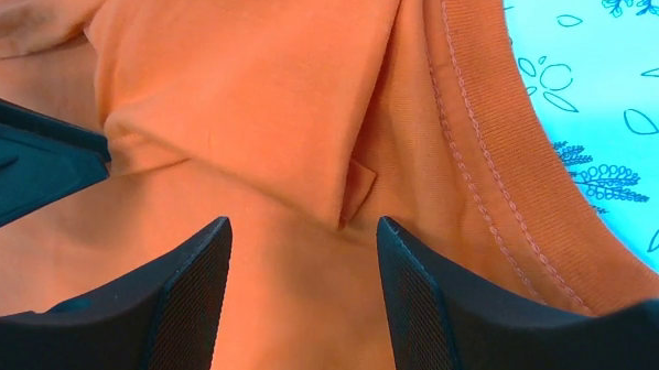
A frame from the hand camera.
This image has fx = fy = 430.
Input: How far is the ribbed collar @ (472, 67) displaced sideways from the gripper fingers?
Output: 5 centimeters to the right, roughly.
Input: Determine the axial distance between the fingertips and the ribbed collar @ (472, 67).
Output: That'd be 3 centimeters.
